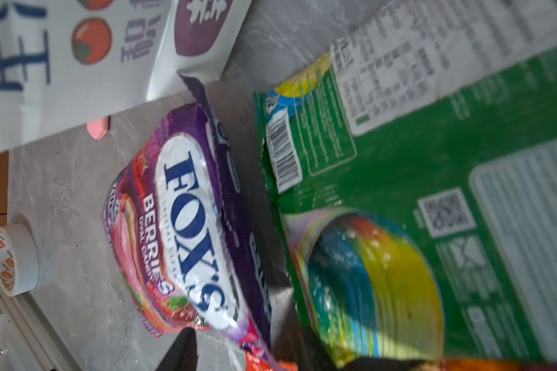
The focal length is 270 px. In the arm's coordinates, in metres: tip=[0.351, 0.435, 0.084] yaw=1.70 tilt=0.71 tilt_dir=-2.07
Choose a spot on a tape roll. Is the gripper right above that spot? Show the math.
Tape roll: at (14, 249)
Going straight down, the gripper lands at: (288, 298)
Gap right in the image ~ -0.391 m
Gap up in the image ~ -0.044 m, ignoring height (the point only appears above the landing spot because of the viewpoint)
Image right, in the arm's axes = (cos(yaw), sin(yaw)) = (cos(1.70), sin(1.70)) = (-0.129, 0.992)
Image up, in the arm's axes = (-sin(yaw), cos(yaw)) = (-0.992, -0.129)
Move = gap right * image right + gap up * image up = -0.391 * (-0.129, 0.992) + (-0.044) * (-0.992, -0.129) = (0.094, -0.382) m
Target = tip + move = (0.351, 0.435) + (0.094, -0.382) = (0.445, 0.053) m
Distance to move = sqrt(0.094**2 + (-0.382)**2) = 0.393 m
Lined up (within 0.02 m)? 0.393 >= 0.02, so no
